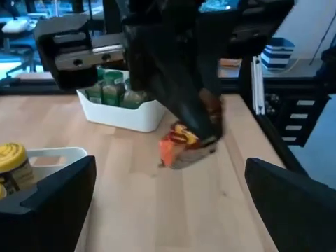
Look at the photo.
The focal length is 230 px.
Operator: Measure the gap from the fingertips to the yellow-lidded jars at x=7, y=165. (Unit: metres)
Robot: 0.247 metres
